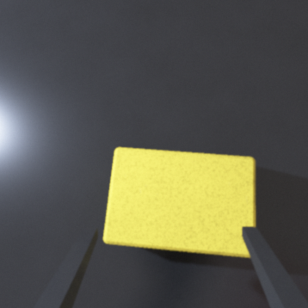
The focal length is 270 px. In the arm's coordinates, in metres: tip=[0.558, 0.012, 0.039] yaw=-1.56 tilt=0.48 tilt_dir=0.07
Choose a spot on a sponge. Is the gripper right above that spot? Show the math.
Sponge: pixel (181, 201)
Spot straight below the gripper: (171, 225)
Offset right in the image ≈ 0.007 m
Offset up in the image ≈ 0.015 m
Image right, in the arm's axes = (cos(yaw), sin(yaw)) = (cos(-1.56), sin(-1.56)) = (0.011, -1.000)
Image up, in the arm's axes = (-sin(yaw), cos(yaw)) = (1.000, 0.011)
Move = offset right × image right + offset up × image up = 0.007 × (0.011, -1.000) + 0.015 × (1.000, 0.011) = (0.015, -0.007) m
Goal = tip + move = (0.558, 0.012) + (0.015, -0.007) = (0.573, 0.005) m
Distance to move = √(0.015² + (-0.007)²) = 0.017 m
Lined up (within 0.02 m)? 0.017 < 0.02, so yes
